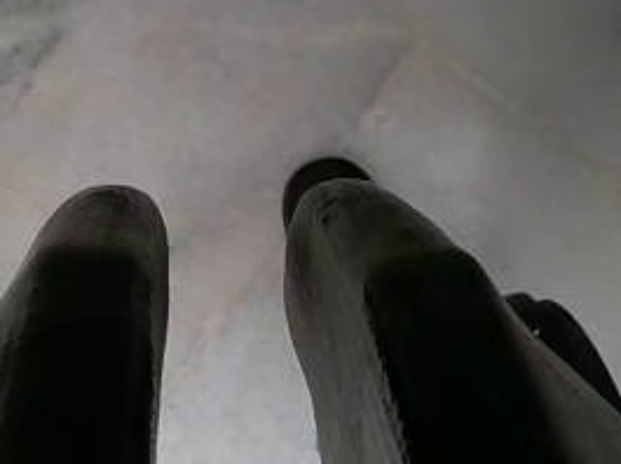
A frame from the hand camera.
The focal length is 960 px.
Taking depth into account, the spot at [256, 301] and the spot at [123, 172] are 13.2 centimetres apart.
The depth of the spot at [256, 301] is 68.4 centimetres.
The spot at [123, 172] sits 67.4 centimetres from the camera.
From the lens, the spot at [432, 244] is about 8.1 centimetres away.
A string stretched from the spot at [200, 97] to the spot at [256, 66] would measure 4.5 centimetres.
